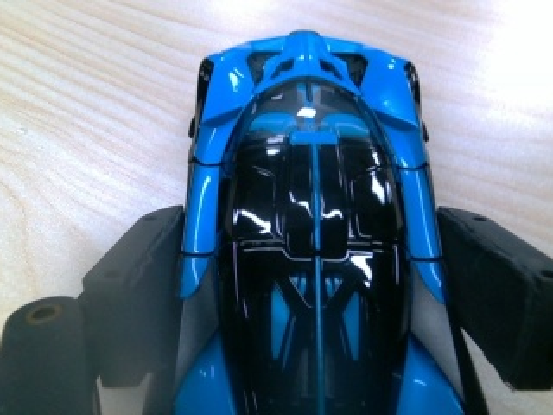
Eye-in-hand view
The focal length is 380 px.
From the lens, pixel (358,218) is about 7.2 cm away.
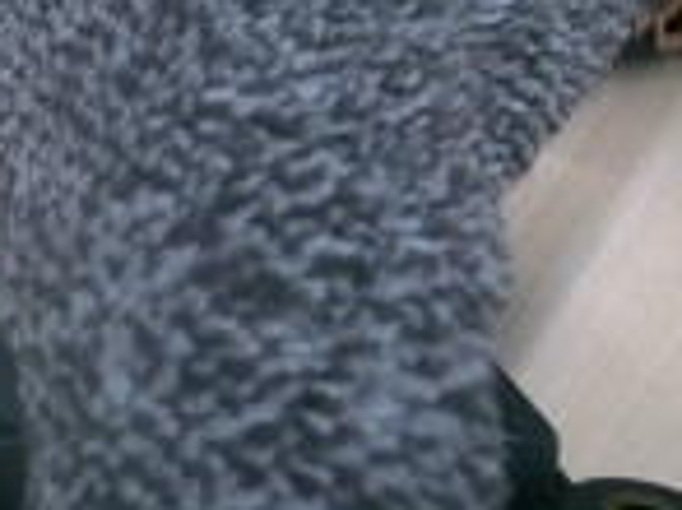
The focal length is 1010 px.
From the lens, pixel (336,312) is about 6.7 cm away.
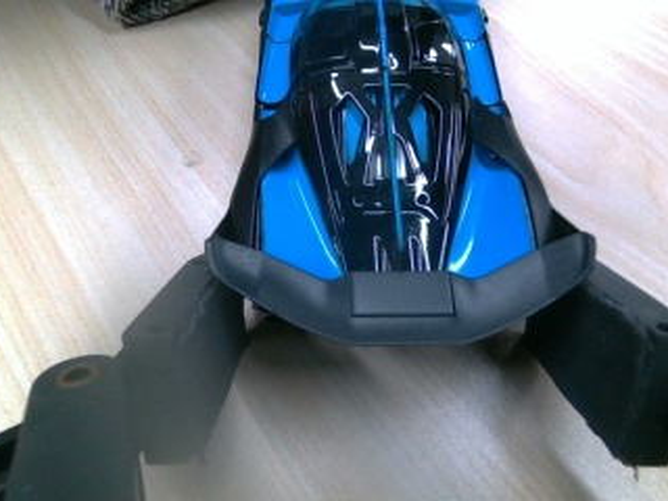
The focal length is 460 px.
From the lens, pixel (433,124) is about 8.5 cm away.
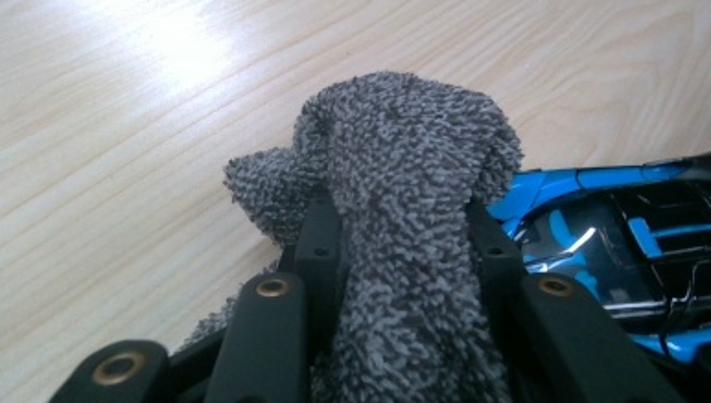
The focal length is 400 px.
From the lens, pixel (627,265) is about 10.8 cm away.
